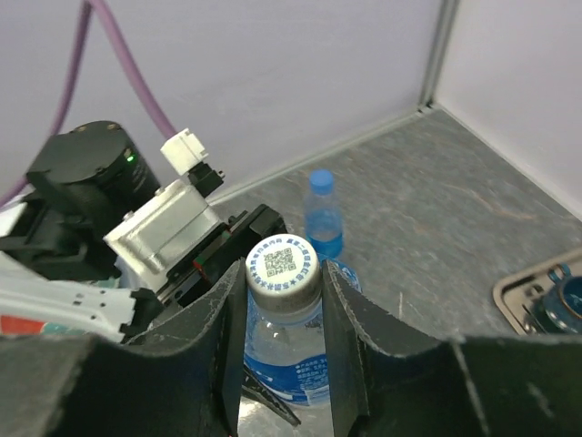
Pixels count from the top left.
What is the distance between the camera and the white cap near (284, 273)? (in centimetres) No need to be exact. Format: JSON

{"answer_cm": 13}

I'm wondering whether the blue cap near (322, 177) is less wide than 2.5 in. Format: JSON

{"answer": true}

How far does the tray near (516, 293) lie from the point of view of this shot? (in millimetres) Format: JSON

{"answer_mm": 583}

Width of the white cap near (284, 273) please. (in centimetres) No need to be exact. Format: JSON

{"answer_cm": 3}

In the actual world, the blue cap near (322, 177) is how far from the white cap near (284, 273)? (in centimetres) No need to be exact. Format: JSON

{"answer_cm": 36}

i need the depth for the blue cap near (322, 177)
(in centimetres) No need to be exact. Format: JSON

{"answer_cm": 48}

